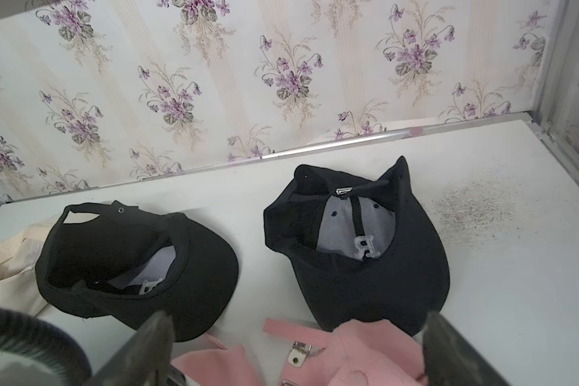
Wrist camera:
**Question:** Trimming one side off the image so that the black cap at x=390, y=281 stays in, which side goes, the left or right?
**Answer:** Left.

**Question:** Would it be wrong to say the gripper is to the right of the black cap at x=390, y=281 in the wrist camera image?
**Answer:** Yes.

